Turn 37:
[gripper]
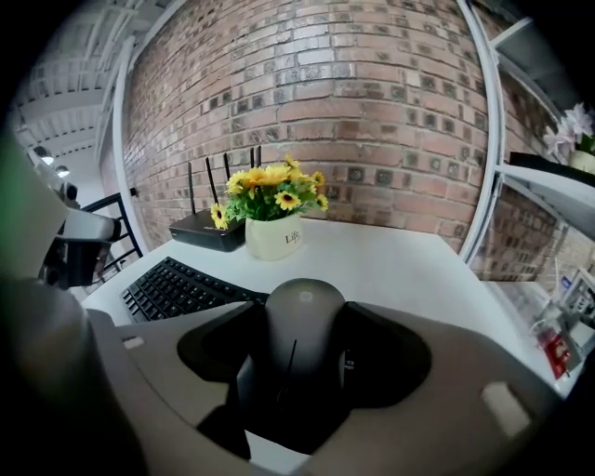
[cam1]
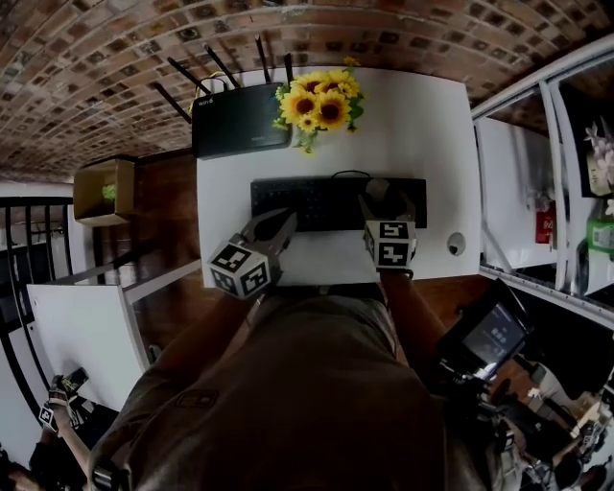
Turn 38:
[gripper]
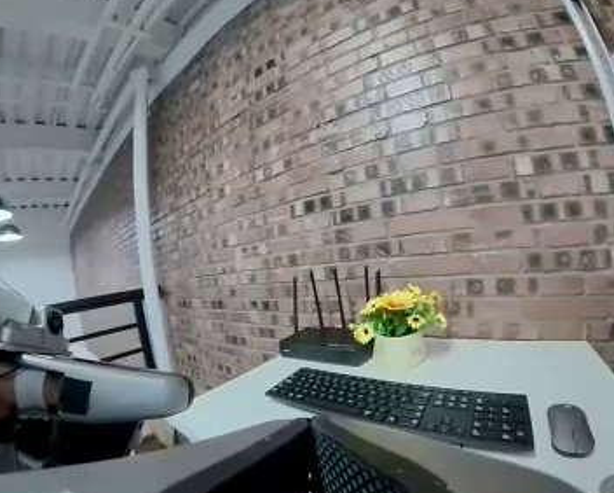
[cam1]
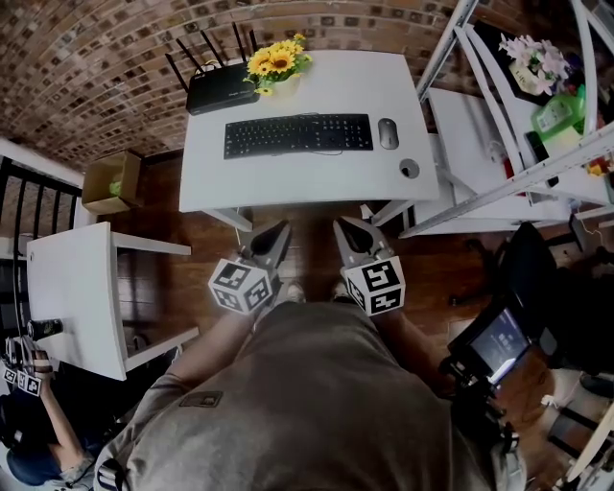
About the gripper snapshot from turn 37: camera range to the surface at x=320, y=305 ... 3.3 inches
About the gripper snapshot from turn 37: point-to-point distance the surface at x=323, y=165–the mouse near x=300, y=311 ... 15.8 inches
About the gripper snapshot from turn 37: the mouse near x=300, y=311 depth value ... 3.2 inches
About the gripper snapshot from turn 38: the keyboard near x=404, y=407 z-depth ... 13.2 inches
